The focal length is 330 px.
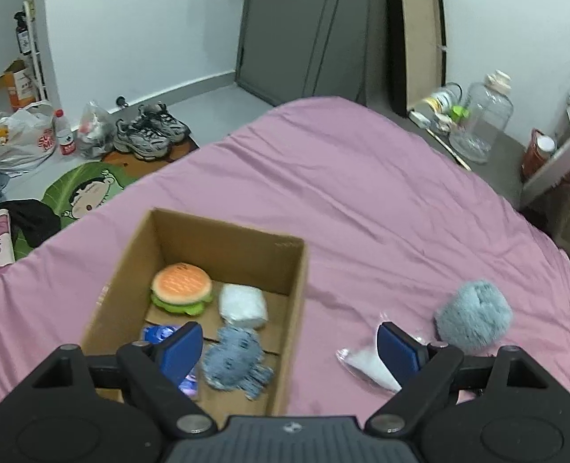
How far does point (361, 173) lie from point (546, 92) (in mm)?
787

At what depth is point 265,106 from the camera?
1533 mm

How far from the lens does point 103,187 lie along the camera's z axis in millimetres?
1025

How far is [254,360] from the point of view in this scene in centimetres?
29.1

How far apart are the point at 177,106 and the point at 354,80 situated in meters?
0.819

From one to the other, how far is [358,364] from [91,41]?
1.320 meters

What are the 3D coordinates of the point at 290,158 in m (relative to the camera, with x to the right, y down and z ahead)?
(0.008, -0.116, 0.516)

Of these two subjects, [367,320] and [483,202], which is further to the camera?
[483,202]

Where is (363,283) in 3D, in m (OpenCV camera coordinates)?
(0.093, 0.061, 0.379)

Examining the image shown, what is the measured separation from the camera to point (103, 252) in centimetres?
35.8

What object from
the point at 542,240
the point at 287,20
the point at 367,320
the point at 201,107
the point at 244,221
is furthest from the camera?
the point at 201,107

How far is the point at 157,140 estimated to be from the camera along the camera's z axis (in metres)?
1.119

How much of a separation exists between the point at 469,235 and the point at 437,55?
2.406 feet

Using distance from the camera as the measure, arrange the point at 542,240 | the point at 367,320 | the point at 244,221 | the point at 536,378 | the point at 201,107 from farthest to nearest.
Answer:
the point at 201,107
the point at 542,240
the point at 244,221
the point at 367,320
the point at 536,378

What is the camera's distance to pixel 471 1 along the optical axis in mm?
727

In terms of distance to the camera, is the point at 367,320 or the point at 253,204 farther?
the point at 253,204

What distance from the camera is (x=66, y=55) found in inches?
34.78

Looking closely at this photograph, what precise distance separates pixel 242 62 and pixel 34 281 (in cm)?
156.8

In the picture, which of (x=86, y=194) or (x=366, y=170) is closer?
(x=366, y=170)

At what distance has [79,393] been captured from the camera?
5.9cm

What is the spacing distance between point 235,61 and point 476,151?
4.366 ft

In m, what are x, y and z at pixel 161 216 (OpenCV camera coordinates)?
(-0.118, -0.015, 0.300)

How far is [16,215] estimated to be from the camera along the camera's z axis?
816mm
